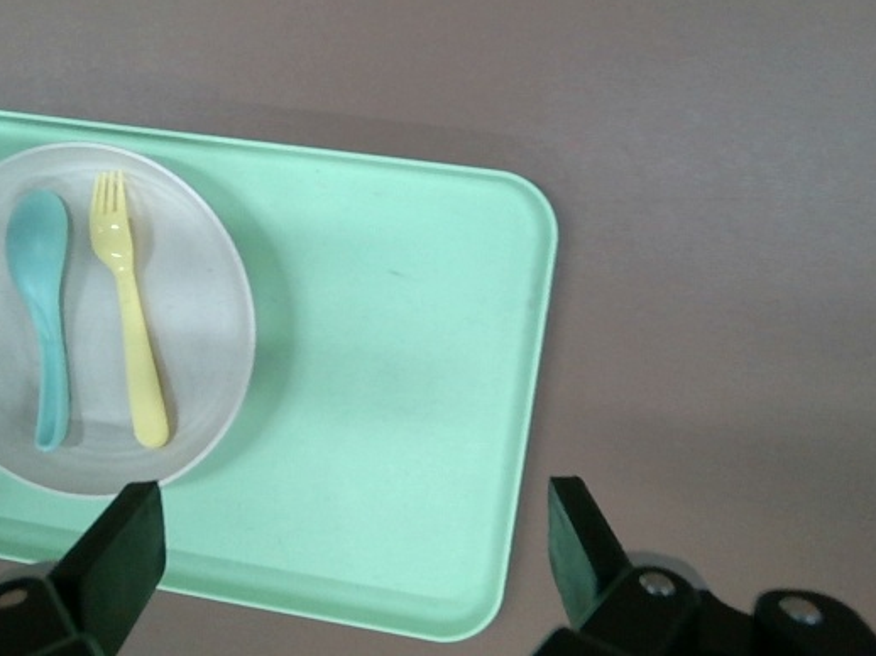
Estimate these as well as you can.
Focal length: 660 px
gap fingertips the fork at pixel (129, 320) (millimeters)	249
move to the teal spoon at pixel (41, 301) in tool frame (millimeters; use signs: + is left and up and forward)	[+188, +9, +205]
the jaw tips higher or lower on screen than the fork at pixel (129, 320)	lower
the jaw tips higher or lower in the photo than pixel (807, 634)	higher
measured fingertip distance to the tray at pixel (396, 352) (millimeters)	200
